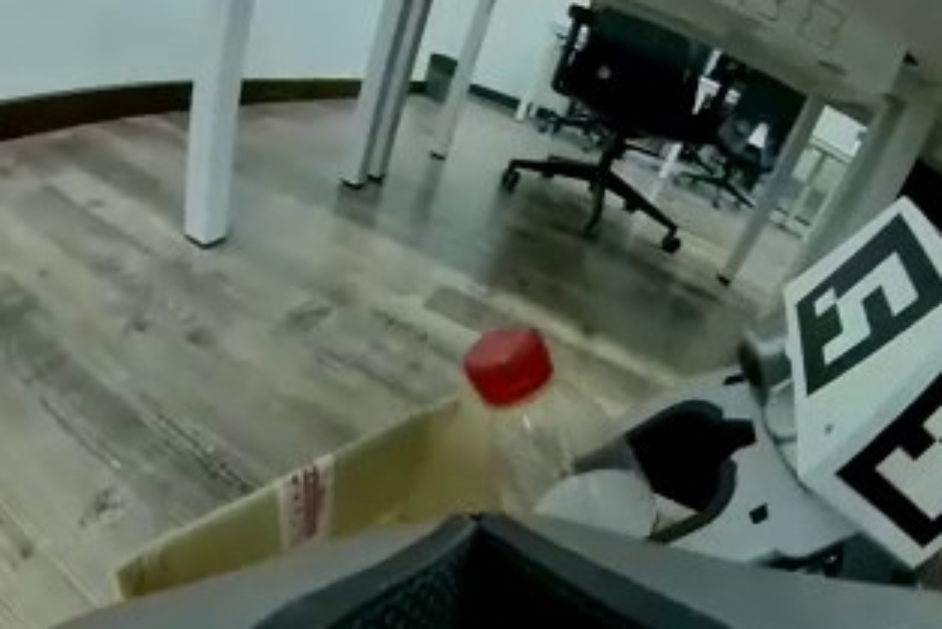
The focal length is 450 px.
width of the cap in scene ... 31 millimeters.
